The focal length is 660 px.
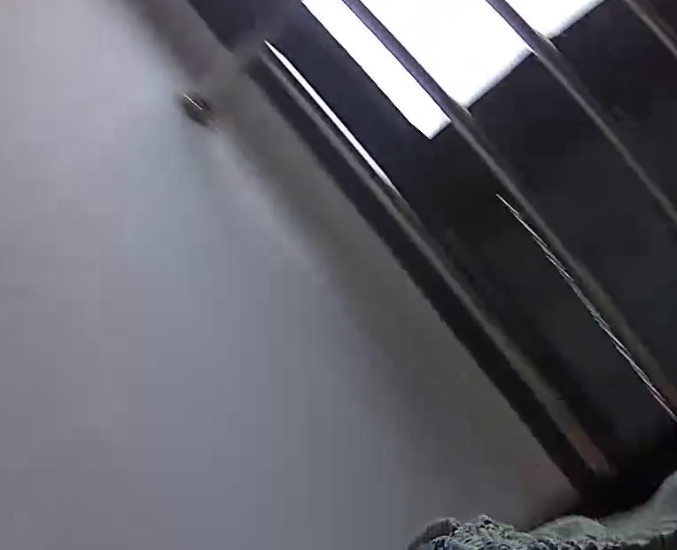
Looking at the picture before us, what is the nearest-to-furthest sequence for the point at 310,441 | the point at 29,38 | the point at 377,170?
the point at 310,441 < the point at 29,38 < the point at 377,170

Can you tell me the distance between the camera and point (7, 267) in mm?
484

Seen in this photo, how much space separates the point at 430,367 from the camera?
911mm

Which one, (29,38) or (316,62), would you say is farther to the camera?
(316,62)

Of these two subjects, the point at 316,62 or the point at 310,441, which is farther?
the point at 316,62

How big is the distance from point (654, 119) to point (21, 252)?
0.68 metres

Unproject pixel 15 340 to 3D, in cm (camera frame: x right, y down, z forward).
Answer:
(-23.7, 3.7, 44.4)

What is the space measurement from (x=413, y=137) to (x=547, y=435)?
0.44 meters

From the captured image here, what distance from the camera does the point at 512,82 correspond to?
78.3 cm

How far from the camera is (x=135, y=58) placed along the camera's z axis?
89.0 centimetres

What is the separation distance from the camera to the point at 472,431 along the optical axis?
87.6cm

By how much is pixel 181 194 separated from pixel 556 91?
456 millimetres

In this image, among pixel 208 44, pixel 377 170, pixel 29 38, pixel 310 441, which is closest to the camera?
pixel 310 441

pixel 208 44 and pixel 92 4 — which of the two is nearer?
pixel 92 4

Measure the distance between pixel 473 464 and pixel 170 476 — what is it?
468 mm

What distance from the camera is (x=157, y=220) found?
679 mm

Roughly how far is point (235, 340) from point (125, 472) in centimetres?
22.1

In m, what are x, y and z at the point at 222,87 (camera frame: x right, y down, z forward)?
(-0.176, -0.280, 0.952)

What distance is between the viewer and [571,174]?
0.77m

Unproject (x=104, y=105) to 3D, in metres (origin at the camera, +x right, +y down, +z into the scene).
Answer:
(-0.284, -0.209, 0.751)

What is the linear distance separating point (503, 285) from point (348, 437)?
0.32m

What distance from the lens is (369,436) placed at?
2.273ft

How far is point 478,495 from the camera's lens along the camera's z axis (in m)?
0.77
